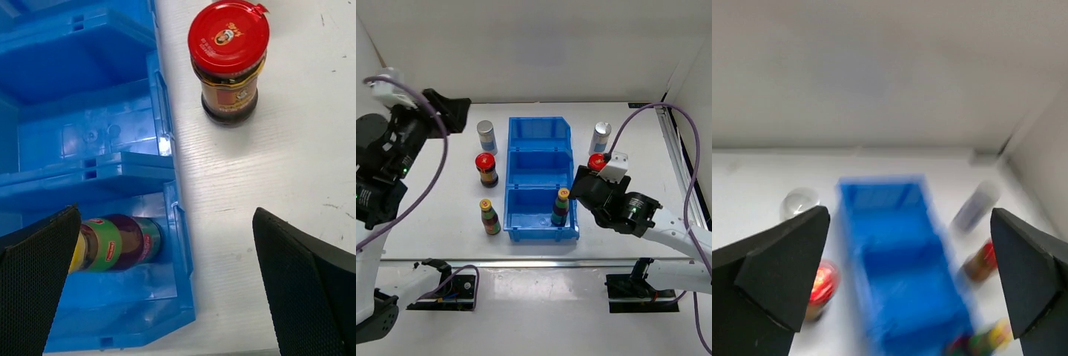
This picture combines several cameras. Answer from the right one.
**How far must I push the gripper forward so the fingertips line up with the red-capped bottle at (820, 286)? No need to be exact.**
Something like 3 in.

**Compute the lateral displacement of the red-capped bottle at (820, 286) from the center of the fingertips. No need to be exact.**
Close to 6 in to the left.

